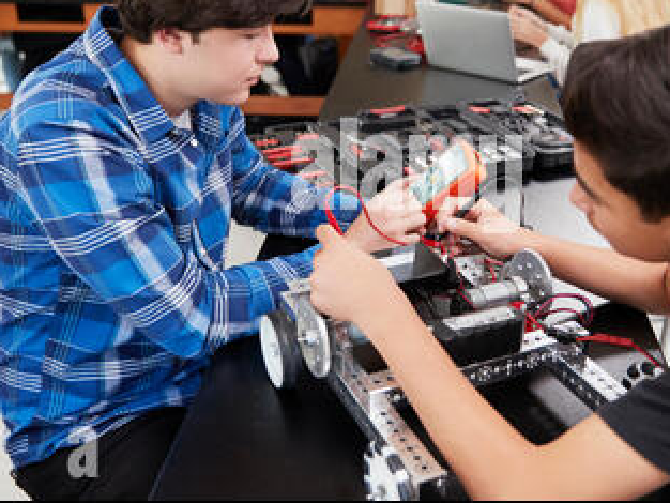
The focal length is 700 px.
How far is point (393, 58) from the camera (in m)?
2.187
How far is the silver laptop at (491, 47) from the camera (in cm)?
206.6
